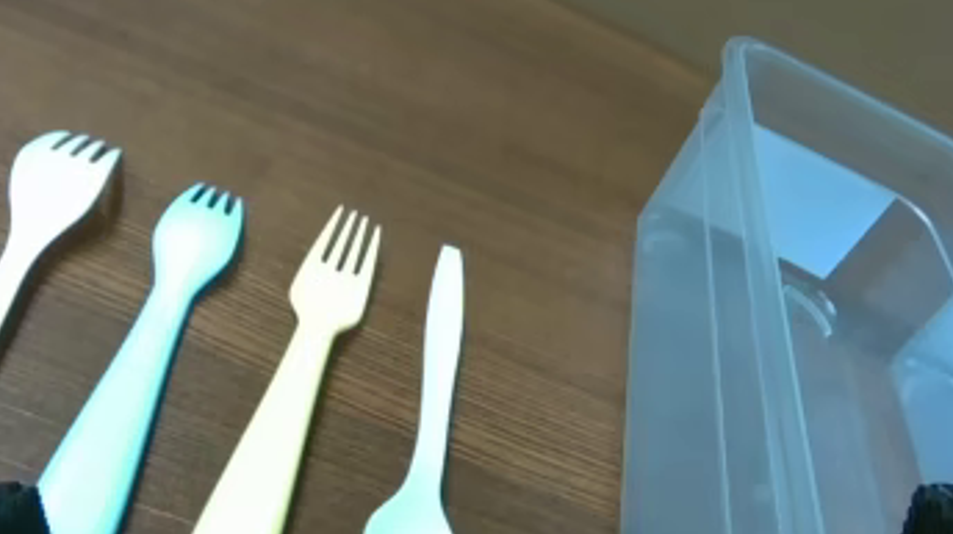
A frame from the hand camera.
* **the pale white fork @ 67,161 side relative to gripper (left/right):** left
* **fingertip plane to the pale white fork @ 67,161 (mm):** 195
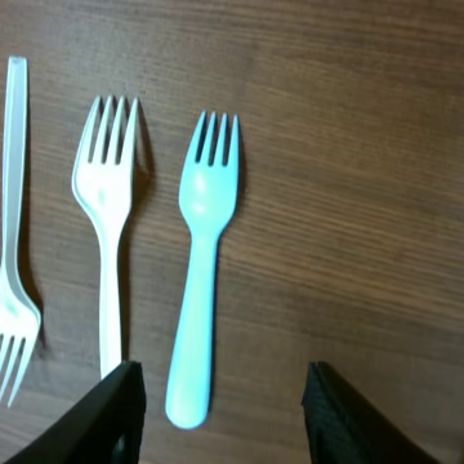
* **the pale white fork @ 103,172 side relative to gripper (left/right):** left
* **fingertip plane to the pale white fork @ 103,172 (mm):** 107
